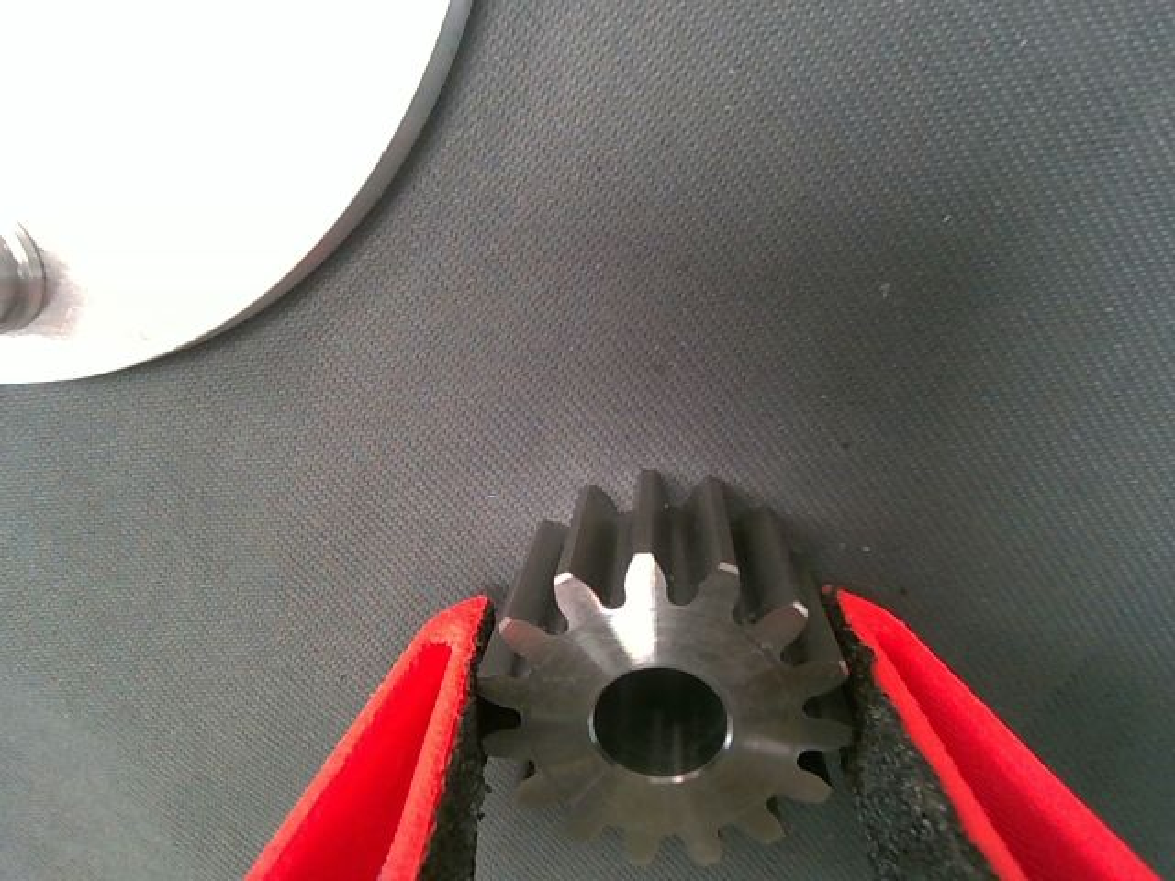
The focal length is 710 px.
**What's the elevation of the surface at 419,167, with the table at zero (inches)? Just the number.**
0.0

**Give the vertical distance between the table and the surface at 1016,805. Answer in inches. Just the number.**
1.3

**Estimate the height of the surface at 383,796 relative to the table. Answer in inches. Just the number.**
1.4

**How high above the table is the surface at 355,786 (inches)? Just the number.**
1.5

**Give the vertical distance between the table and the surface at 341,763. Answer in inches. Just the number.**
1.5

